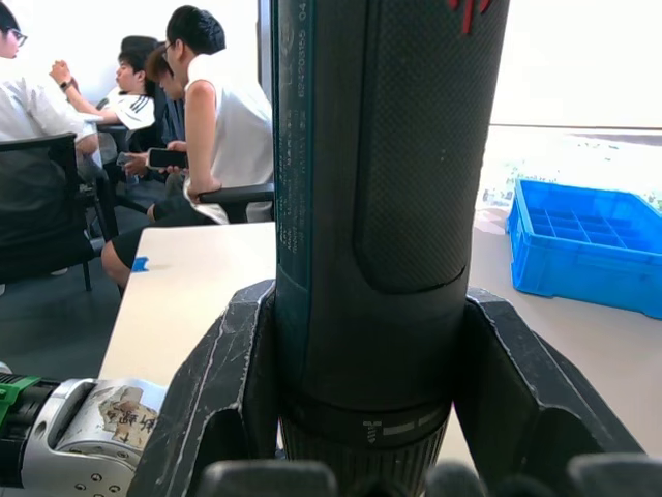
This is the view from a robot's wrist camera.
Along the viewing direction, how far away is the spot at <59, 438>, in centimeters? 21.3 cm
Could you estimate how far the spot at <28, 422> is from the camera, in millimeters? 211 mm
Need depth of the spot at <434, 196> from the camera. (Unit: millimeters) 60 mm
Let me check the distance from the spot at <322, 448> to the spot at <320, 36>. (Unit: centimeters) 7.1 cm
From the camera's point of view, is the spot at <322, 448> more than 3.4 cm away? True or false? true
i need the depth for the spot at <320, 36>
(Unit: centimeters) 5.4 cm
